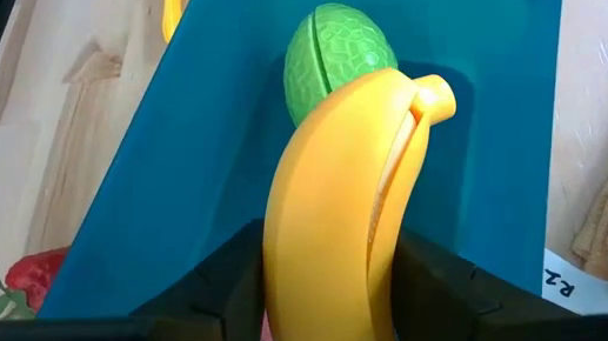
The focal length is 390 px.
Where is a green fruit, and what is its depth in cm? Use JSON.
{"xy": [334, 66], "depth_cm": 14.4}
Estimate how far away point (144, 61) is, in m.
0.226
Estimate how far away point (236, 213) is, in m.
0.179
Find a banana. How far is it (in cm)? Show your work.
Position in the image: (334, 231)
Opposite edges: (267, 210), (397, 236)
Size in the image = sqrt((397 - 267)**2 + (236 - 210)**2) = 133 px
Physical size ~ 2.9 cm
Distance from the camera = focal length * physical size / size in the image = 390 * 2.9 / 133 = 8.5 cm
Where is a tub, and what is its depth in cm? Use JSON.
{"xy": [204, 172], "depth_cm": 17.0}
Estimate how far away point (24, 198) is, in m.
0.204
